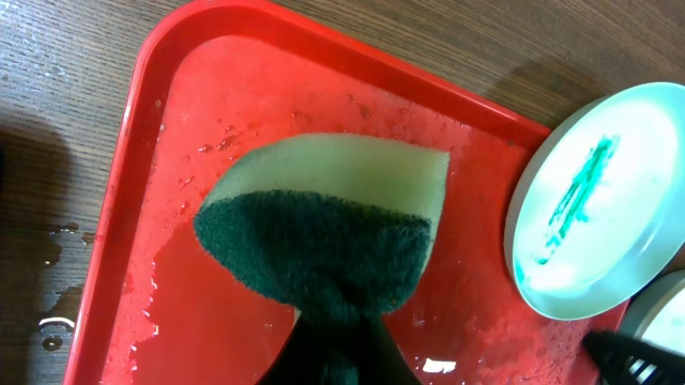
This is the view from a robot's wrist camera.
Now find how far pixel (359, 75) is from pixel (18, 37). I need it in cm.
15.4
Now find how far pixel (244, 364) is from pixel (306, 248). I need it in cm.
17.4
Now find how far pixel (515, 86) is from pixel (549, 313). I need it in cm.
18.2
Depth of pixel (306, 248) from the viewer? I need it in cm.
7.3
For this photo, is pixel (244, 364) or pixel (18, 37) closer to the camera?
pixel (18, 37)
Need to know the nearer one: pixel (549, 313) or pixel (515, 86).
pixel (515, 86)
For this image, is pixel (359, 75) less than 24 cm away from the camera? Yes or no?
Yes
distance from camera to pixel (183, 173)? I need it in cm.
17.7
